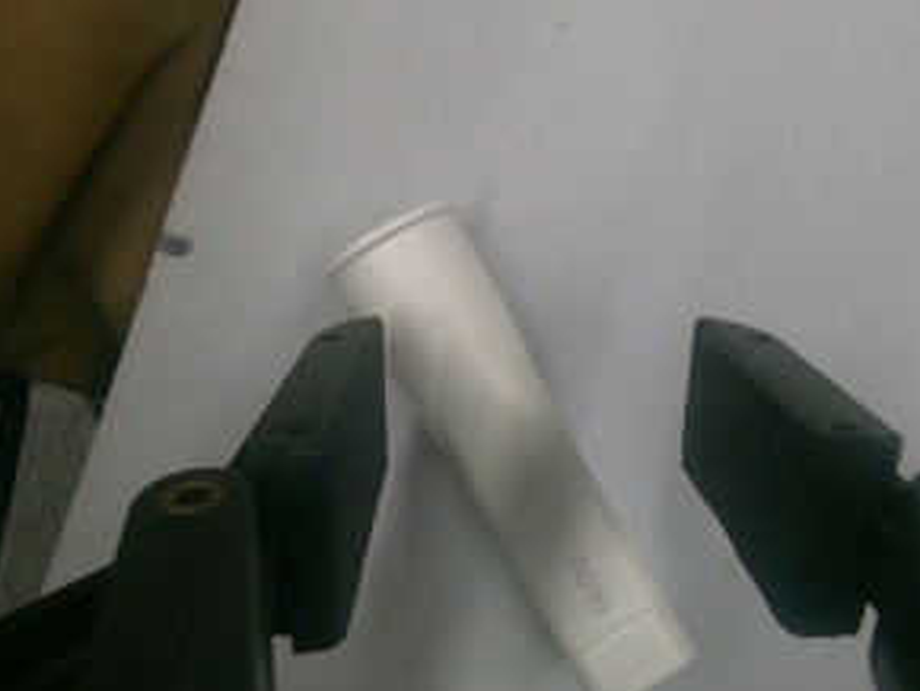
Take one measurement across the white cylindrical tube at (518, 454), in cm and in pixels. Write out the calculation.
Real size ≈ 1.8 cm
Edge pixels: (468, 486), (563, 427)
Size in pixels = √((563 - 468)² + (486 - 427)²) = 112 px
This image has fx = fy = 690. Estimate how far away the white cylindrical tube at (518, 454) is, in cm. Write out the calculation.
Depth = focal length · real size / size in pixels = 690 · 1.8 / 112 = 11.1 cm
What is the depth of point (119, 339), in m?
0.239
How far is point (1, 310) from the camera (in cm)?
21.7
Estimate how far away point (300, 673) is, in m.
0.134
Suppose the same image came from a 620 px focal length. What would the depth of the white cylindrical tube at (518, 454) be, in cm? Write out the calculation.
Depth = focal length · real size / size in pixels = 620 · 1.8 / 112 = 10.0 cm
